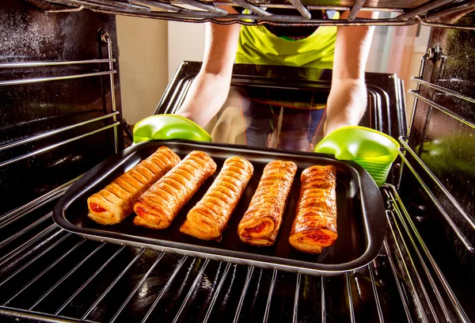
true length of the black baking tray @ (x=231, y=247)	35.1 cm
depth order the oven glove @ (x=362, y=150) vs the black baking tray @ (x=231, y=247) - farther	The oven glove
